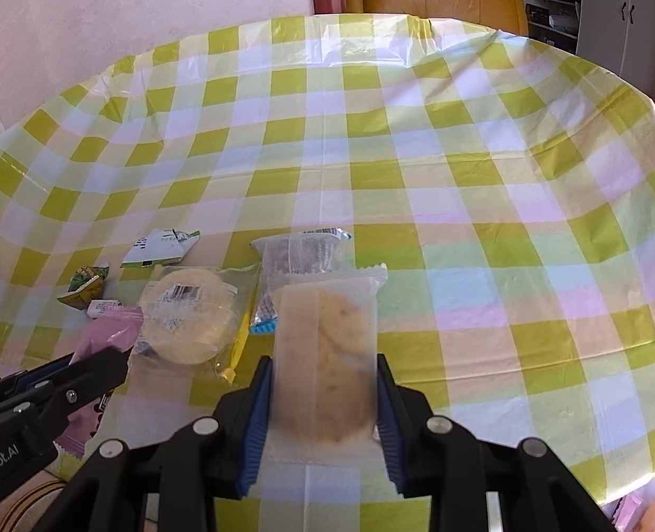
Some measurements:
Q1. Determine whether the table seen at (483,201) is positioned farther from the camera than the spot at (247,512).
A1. yes

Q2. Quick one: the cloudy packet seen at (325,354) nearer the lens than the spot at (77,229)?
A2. yes

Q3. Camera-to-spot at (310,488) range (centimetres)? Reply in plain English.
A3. The z-distance from the camera to the spot at (310,488) is 15.0 centimetres.

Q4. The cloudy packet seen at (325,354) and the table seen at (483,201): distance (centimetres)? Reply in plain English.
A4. The cloudy packet seen at (325,354) and the table seen at (483,201) sit about 26.4 centimetres from each other.

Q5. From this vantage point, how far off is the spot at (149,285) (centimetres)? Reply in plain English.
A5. The camera's distance to the spot at (149,285) comes out to 21.2 centimetres.

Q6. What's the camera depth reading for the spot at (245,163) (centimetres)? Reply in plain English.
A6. The camera sees the spot at (245,163) at a depth of 38.5 centimetres.

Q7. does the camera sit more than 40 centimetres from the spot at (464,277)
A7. no

